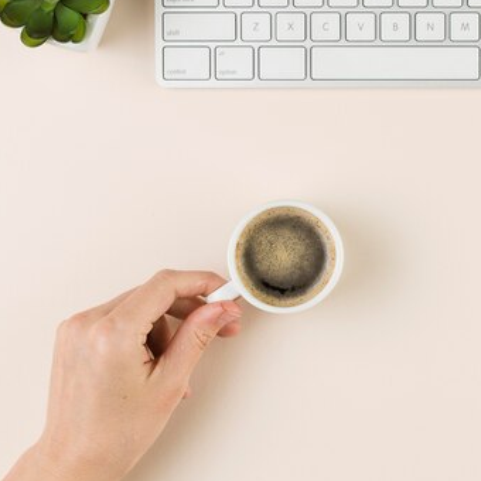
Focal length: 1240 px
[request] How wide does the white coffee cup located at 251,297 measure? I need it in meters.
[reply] 0.057 meters
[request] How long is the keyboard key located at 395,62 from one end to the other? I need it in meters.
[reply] 0.091 meters
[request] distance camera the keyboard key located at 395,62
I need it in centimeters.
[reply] 67.4 centimeters
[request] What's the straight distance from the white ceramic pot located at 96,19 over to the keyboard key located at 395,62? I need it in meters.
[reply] 0.161 meters
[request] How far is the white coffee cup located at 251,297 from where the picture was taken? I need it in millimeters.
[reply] 648 millimeters
